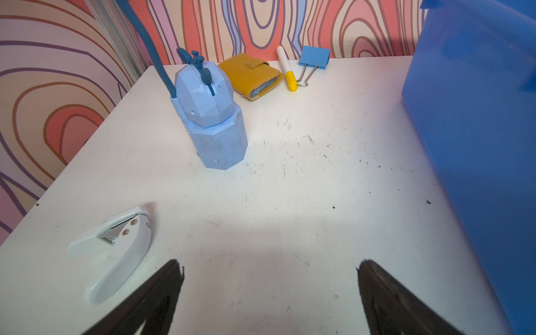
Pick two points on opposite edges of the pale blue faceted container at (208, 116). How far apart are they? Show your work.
Real size ≈ 4.4 cm
Edges: (166, 87), (212, 62)
Apparent size = √((212 − 166)² + (87 − 62)²) = 52 px
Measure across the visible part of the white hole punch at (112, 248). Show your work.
Real size ≈ 4.8 cm
Edges: (100, 225), (128, 277)
Apparent size = √((128 − 100)² + (277 − 225)²) = 59 px
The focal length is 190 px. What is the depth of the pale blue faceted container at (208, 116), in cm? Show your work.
Depth = focal length × real size / apparent size = 190 × 4.4 / 52 = 16.1 cm
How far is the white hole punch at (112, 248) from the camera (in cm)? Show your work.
Depth = focal length × real size / apparent size = 190 × 4.8 / 59 = 15.5 cm
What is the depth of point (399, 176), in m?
0.201
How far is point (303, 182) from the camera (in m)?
0.203
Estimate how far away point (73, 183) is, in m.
0.219
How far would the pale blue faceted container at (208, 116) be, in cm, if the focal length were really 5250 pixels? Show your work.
Depth = focal length × real size / apparent size = 5250 × 4.4 / 52 = 444.2 cm
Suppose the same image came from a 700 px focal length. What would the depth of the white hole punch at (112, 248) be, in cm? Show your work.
Depth = focal length × real size / apparent size = 700 × 4.8 / 59 = 56.9 cm
